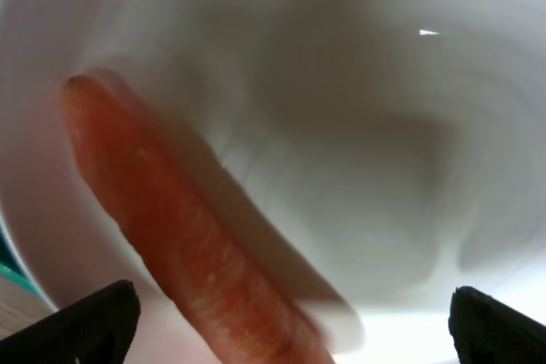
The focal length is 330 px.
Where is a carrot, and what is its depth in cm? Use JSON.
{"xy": [252, 327], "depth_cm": 9.0}
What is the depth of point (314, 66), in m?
0.075
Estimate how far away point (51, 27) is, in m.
0.061
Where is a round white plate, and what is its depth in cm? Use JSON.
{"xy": [402, 121], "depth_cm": 8.3}
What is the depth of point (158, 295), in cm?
11.0
